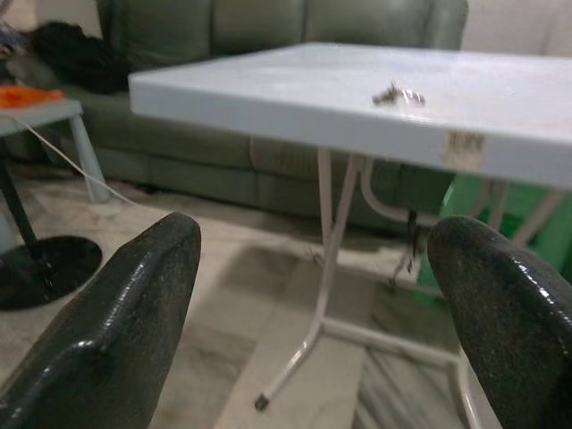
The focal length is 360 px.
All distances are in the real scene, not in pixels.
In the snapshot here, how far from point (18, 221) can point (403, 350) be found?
1.204 m

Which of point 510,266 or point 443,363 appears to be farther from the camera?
point 443,363

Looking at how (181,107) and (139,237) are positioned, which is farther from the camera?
(181,107)

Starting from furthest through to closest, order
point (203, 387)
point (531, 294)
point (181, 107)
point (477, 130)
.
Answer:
point (203, 387) > point (181, 107) > point (477, 130) > point (531, 294)

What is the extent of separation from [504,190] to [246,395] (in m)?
0.731

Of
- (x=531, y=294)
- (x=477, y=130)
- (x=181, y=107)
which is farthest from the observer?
(x=181, y=107)

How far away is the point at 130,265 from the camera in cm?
6.8

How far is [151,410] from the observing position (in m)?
0.070

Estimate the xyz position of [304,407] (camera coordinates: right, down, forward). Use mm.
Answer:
(44, 457, 834)

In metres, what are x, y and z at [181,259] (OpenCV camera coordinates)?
(-0.023, 0.011, 0.082)

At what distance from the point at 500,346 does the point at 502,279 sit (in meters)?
0.013

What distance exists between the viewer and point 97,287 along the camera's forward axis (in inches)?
2.48

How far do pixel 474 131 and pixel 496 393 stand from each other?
292 millimetres

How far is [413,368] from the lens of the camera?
0.922 m

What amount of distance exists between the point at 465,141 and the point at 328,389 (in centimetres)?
74.1

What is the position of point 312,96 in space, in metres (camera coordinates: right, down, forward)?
(0.030, -0.127, 0.405)

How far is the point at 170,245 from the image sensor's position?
0.079 metres

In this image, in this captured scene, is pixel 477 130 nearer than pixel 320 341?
Yes

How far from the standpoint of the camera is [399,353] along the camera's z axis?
96.0 cm

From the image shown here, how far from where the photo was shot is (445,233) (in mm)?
95

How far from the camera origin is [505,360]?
69 millimetres

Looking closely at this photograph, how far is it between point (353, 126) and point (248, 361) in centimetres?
76.6

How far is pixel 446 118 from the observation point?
1.108ft
